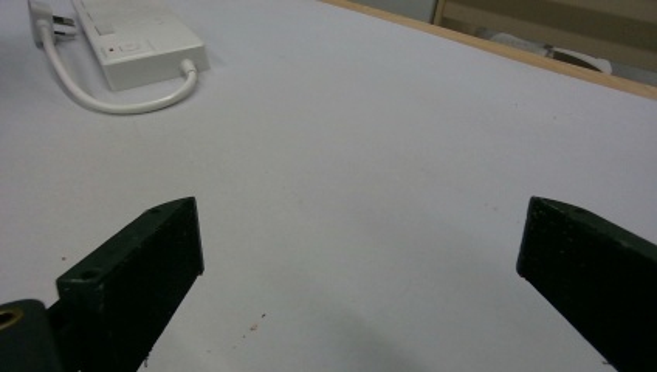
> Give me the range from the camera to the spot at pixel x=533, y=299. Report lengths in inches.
6.3 in
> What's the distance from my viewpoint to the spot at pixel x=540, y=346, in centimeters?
14.4 cm
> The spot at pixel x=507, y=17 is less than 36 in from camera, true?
no
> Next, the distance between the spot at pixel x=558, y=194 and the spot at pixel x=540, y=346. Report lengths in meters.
0.109 m
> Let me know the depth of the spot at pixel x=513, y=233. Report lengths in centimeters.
18.9 cm
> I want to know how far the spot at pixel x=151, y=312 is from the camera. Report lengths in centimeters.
7.1 cm
